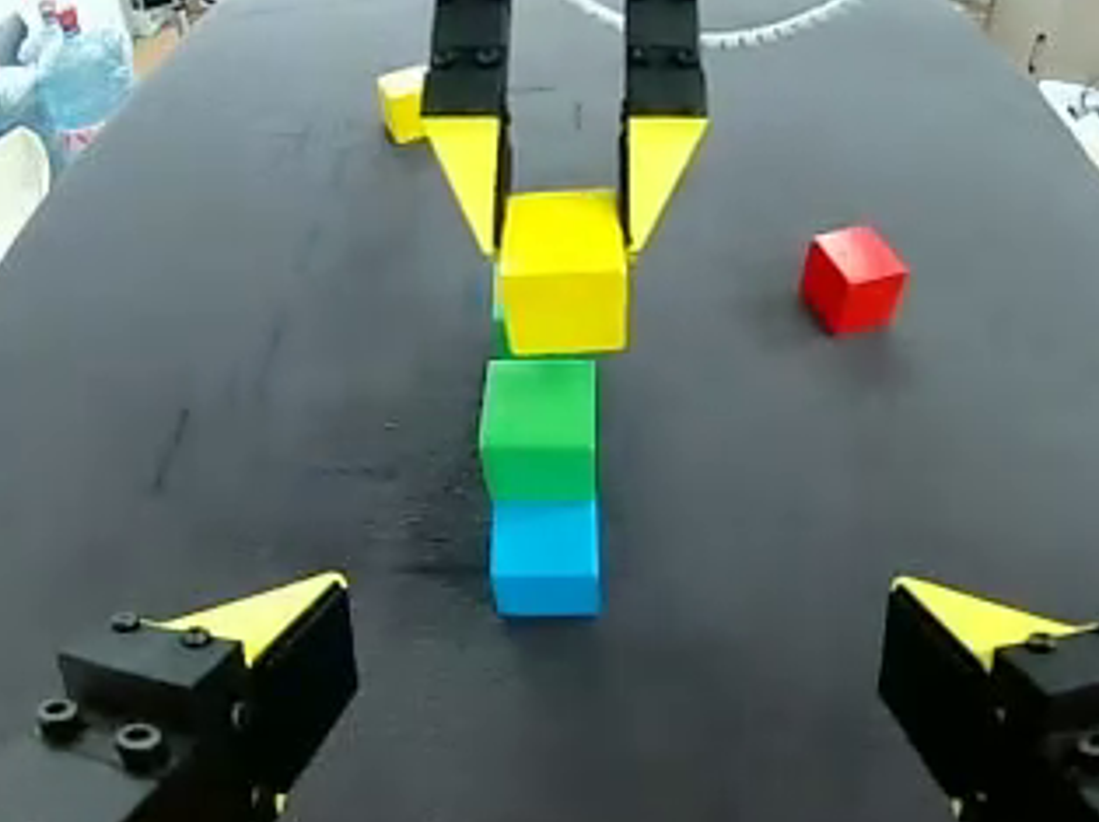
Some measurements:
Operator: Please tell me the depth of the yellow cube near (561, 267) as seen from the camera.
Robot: approx. 7.0 inches
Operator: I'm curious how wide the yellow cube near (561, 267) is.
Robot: approx. 1.2 inches
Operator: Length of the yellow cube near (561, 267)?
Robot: approx. 1.7 inches
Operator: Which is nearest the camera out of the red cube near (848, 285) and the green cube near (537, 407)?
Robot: the green cube
